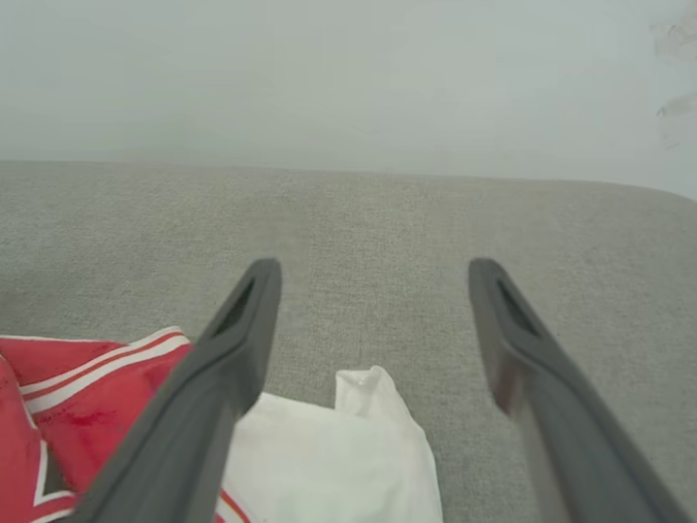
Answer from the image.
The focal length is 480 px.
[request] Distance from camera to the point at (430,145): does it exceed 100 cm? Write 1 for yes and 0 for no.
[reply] 0
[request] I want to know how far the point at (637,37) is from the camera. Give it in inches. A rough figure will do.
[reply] 20 in
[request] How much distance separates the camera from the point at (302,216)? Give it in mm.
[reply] 378 mm
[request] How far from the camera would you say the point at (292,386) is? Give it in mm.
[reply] 251 mm
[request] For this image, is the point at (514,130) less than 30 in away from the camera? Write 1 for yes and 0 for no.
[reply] 1
